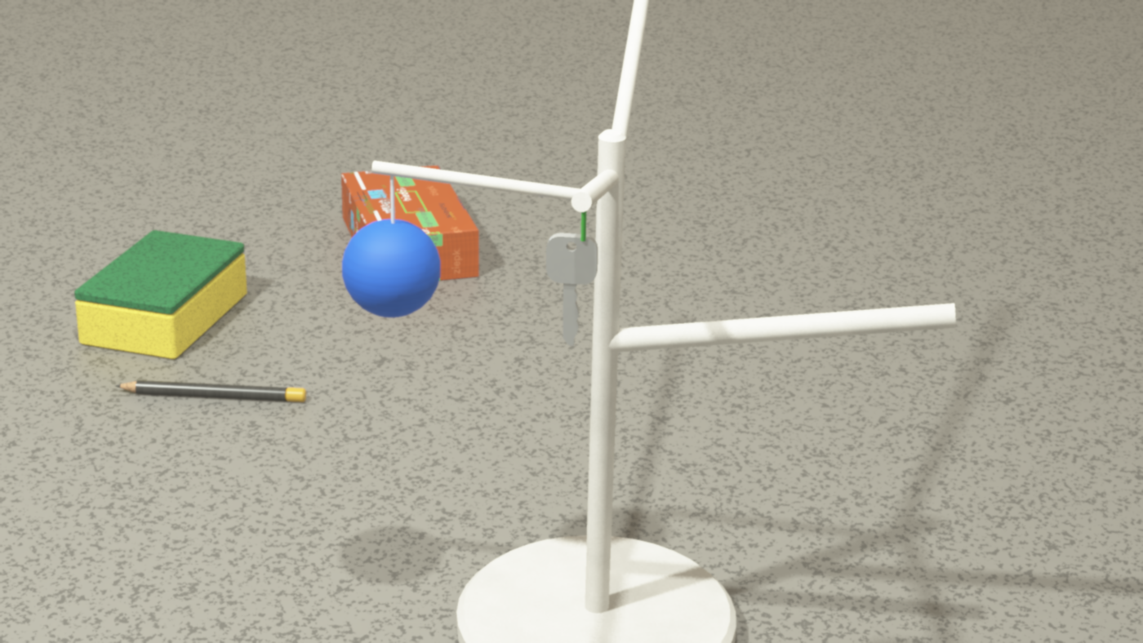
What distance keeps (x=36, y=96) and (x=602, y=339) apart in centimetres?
87.8

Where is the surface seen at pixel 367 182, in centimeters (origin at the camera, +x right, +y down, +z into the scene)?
(-13.9, -9.5, 130.6)

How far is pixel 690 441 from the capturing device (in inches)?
41.72

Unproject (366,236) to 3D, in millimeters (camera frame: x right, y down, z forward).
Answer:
(-88, -36, 814)

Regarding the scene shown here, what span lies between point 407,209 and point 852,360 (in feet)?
1.03

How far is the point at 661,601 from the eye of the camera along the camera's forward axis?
2.929 feet

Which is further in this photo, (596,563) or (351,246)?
(596,563)

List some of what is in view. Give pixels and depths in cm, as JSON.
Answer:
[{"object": "pen", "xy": [215, 391], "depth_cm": 108.9}, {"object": "ball", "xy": [391, 268], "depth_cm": 80.6}]

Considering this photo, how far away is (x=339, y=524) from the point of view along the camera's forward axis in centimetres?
97.4

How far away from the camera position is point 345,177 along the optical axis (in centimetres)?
131.4

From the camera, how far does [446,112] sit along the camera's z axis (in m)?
1.54

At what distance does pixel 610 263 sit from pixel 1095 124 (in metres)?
0.86

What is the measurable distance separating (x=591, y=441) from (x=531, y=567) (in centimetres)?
10.0

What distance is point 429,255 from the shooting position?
0.82 meters

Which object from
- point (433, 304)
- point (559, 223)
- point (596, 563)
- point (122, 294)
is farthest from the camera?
point (559, 223)

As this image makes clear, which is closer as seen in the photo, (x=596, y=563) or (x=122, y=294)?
(x=596, y=563)

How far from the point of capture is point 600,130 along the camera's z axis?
59.46 inches

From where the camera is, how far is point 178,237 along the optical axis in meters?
1.21
